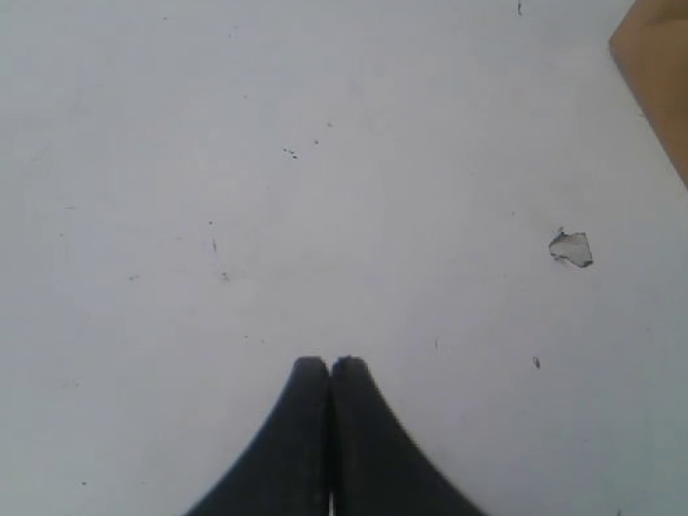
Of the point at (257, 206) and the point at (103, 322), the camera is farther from the point at (257, 206).
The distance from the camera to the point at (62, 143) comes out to 301 mm.
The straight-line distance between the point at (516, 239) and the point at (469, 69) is 134 mm.
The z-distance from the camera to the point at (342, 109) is 353 mm.
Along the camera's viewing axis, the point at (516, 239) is 319 mm out.
